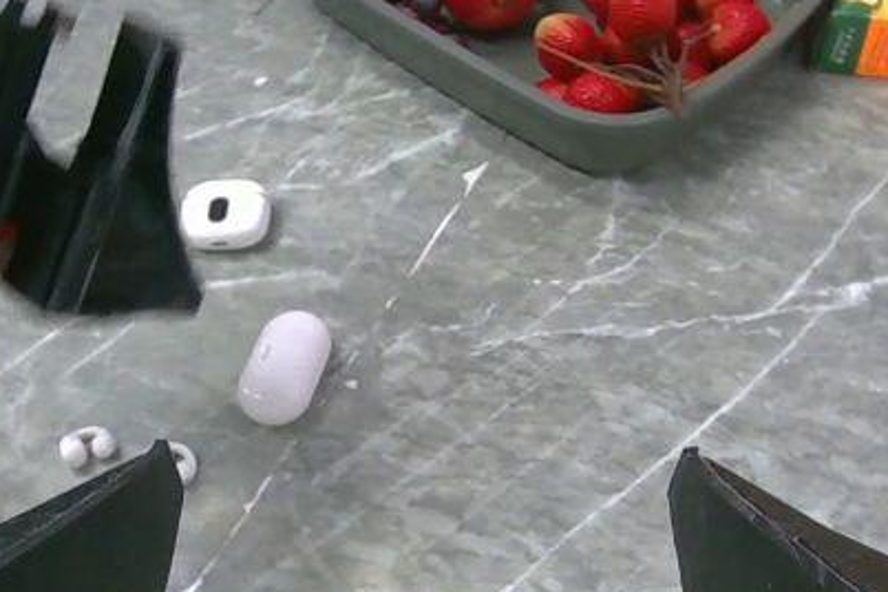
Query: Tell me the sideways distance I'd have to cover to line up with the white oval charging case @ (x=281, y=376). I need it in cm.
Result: 8.6 centimeters left or so.
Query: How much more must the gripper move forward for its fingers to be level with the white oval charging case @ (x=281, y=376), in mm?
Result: Approx. 207 millimeters.
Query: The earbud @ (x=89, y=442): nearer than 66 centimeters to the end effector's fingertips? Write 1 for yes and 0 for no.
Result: 1
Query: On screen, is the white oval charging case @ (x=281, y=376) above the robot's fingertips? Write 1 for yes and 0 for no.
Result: 1.
